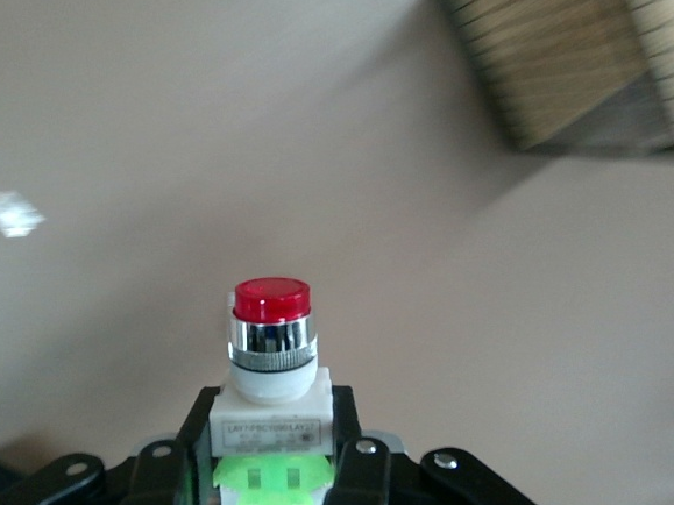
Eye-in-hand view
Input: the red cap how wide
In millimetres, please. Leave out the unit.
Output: 23
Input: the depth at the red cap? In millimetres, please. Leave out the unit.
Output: 134
